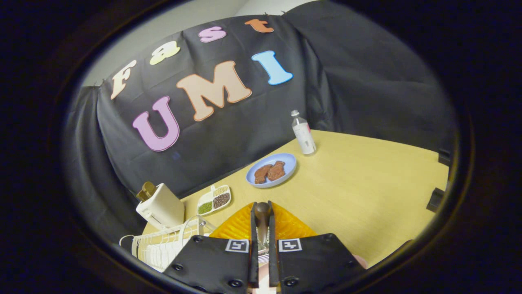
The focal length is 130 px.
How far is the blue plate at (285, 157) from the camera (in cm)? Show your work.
True size: about 20.8 cm
Opposite edges: (247, 181), (296, 161)
Size in the image = sqrt((296 - 247)^2 + (181 - 161)^2) = 53 px
Depth = focal length * true size / size in the image = 130 * 20.8 / 53 = 51.0 cm
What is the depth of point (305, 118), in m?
0.83
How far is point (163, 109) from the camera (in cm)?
58.1
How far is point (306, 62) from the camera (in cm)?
73.7
